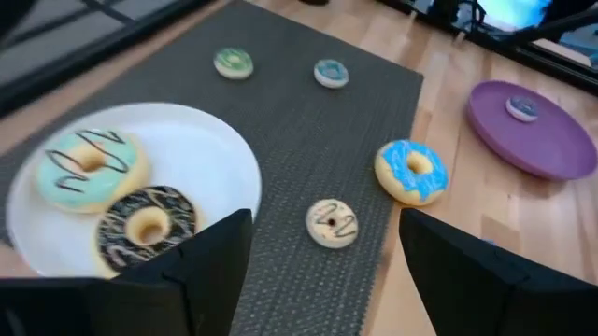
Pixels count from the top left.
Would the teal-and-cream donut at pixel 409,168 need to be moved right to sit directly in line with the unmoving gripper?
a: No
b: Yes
a
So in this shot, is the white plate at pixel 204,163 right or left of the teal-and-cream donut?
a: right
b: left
b
